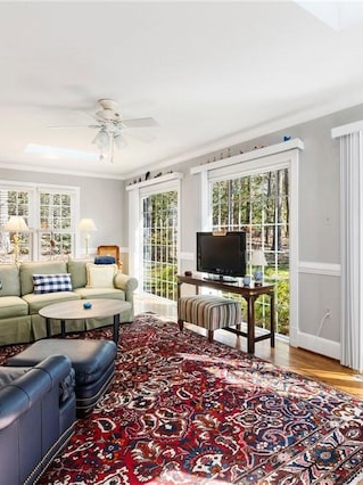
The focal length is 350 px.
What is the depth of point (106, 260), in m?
5.348
